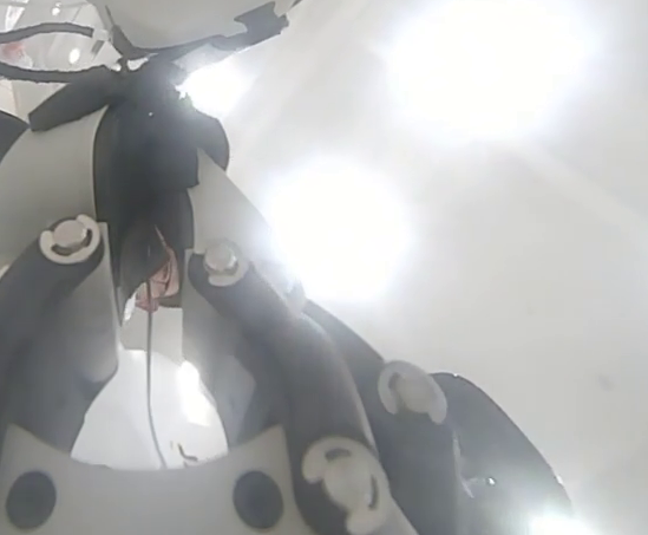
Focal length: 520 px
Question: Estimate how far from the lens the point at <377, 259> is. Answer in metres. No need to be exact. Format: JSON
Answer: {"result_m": 5.6}

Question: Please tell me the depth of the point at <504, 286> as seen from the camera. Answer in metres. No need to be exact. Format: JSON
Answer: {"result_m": 5.2}

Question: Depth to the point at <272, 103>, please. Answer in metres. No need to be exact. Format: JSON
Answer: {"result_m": 6.0}

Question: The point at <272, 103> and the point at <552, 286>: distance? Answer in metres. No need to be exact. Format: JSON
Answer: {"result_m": 3.1}

